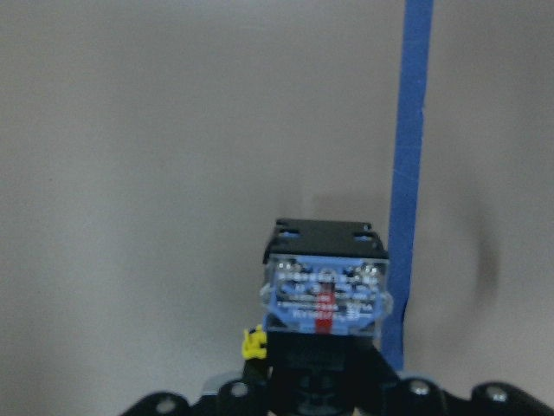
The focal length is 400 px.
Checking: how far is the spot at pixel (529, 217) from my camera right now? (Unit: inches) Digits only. 6.0
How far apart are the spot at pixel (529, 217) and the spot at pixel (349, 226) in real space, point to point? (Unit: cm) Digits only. 7.3
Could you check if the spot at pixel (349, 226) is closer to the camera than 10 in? yes
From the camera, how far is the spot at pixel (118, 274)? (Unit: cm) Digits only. 18.0
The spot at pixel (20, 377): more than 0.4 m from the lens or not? no
